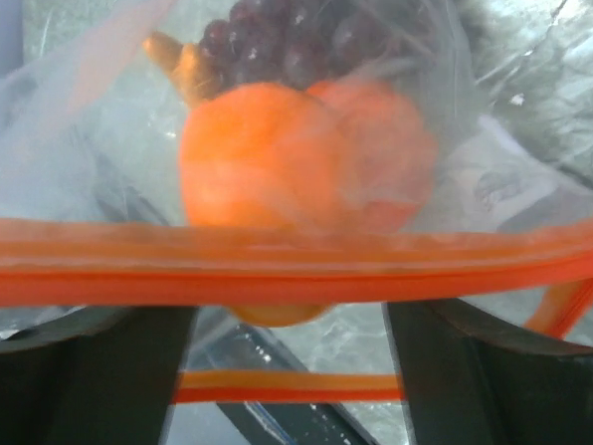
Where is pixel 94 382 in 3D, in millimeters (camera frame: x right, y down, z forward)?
(-40, 32, 78)

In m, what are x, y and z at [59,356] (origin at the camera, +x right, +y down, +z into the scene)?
(-0.041, 0.023, 0.068)

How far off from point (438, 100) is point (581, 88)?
6.2 cm

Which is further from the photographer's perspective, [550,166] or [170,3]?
[170,3]

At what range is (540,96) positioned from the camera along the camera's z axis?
0.590ft

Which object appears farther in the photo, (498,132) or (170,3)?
(170,3)

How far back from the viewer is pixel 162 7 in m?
0.314

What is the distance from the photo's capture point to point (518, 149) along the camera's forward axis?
0.191 m

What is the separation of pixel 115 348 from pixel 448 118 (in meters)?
0.186

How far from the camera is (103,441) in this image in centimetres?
8.4

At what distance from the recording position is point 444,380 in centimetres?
8.5

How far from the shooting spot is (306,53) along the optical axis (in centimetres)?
18.7

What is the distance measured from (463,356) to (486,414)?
0.011 metres

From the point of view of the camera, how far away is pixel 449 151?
205 millimetres

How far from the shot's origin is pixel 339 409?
0.324 m

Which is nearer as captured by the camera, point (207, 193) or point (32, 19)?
point (207, 193)

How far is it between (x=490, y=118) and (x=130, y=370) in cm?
19.2
